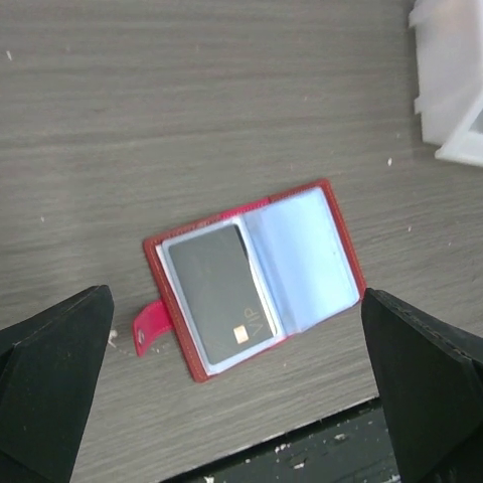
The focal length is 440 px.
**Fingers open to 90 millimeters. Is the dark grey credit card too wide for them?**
no

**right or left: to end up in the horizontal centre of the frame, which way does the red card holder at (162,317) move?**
right

